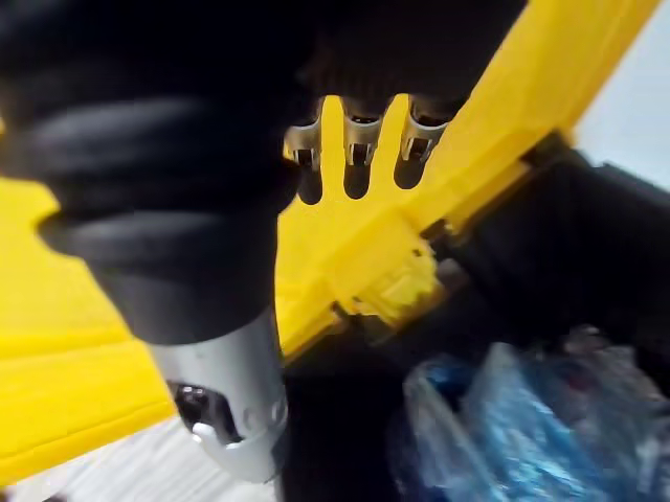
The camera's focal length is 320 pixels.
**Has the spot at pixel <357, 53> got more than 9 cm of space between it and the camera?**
No

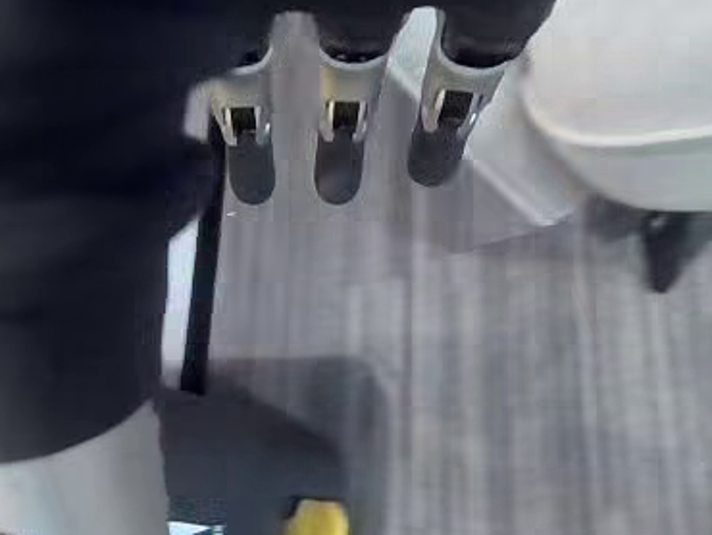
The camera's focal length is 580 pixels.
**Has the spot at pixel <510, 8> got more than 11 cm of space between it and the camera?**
No

